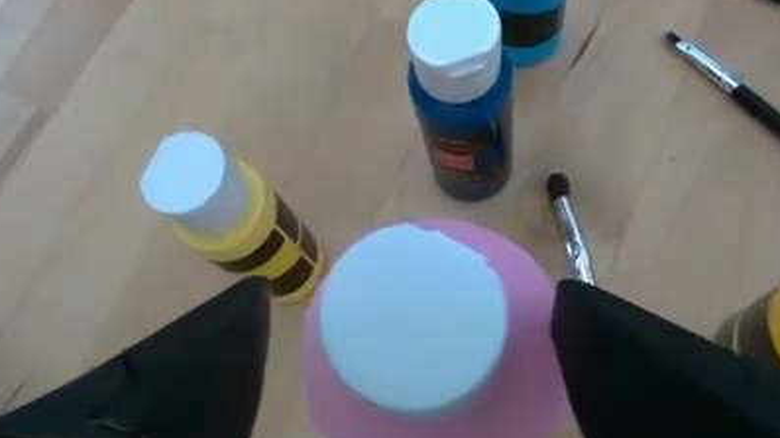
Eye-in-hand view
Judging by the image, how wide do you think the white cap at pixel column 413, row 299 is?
0.030 m.
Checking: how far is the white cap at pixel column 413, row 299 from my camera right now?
0.096 m.
